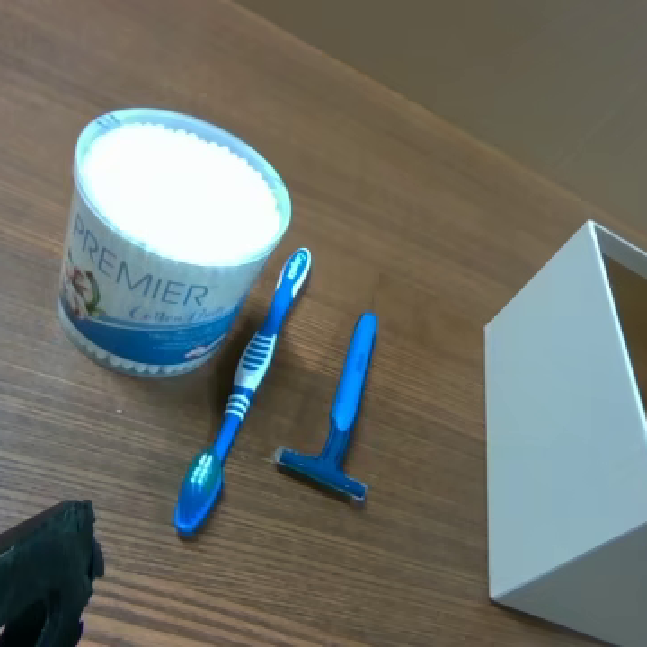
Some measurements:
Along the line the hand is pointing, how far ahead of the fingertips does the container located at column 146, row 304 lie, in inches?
Roughly 5.0 in.

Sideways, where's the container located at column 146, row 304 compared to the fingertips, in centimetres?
8.7 cm to the left.

